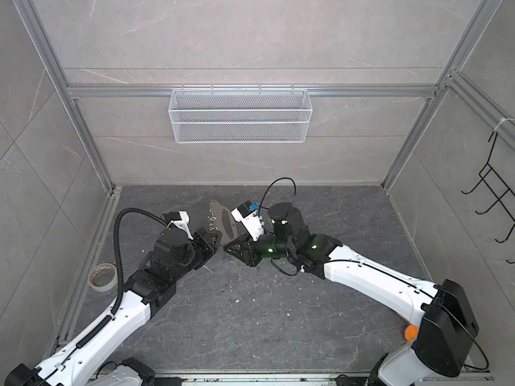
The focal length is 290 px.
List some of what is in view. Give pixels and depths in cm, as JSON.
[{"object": "white wire mesh basket", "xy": [269, 119], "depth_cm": 89.7}]
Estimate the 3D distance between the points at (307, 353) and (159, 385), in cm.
41.0
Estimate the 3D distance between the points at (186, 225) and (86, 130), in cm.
61.4
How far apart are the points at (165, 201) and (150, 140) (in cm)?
24.3
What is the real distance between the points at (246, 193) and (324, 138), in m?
0.369
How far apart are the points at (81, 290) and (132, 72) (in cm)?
71.6
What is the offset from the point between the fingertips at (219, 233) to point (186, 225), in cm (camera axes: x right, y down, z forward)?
-7.8, -2.4, -6.2
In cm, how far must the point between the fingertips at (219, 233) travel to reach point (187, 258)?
17.7
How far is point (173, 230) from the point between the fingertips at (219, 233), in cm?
19.6
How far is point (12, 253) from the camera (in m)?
0.738
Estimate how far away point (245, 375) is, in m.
0.787
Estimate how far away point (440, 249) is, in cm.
98.1
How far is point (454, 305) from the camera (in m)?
0.477
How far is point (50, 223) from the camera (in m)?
0.886
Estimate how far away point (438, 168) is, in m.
0.975
